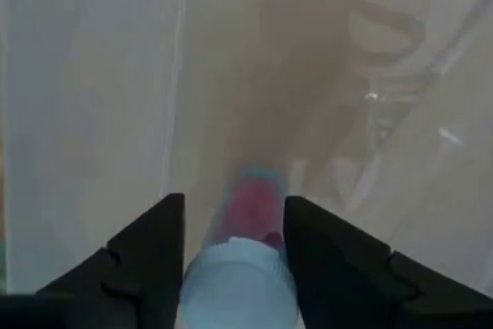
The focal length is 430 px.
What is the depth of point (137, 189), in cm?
15.9
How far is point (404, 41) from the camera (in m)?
0.13
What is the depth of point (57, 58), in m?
0.15
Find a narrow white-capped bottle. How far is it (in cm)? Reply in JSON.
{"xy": [239, 279], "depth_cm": 8.7}
